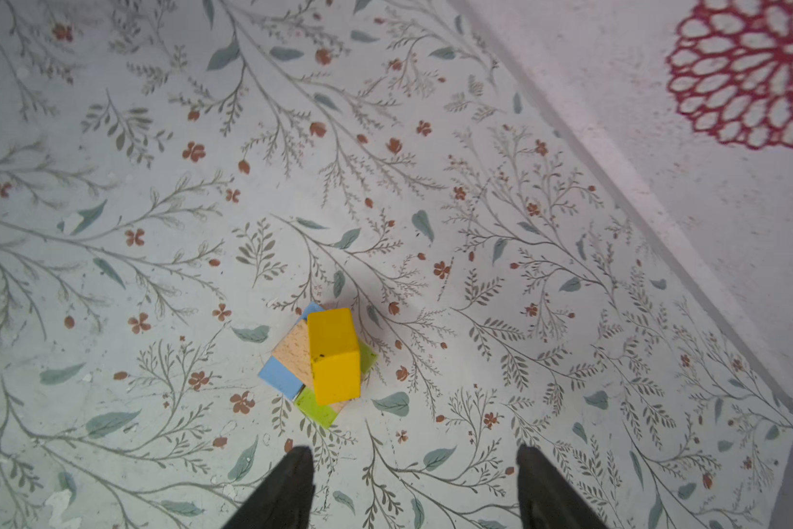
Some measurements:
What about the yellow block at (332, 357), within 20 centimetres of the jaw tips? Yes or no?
Yes
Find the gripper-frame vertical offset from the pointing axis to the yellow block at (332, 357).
Down: 3.8 centimetres
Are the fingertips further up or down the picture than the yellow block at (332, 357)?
Down
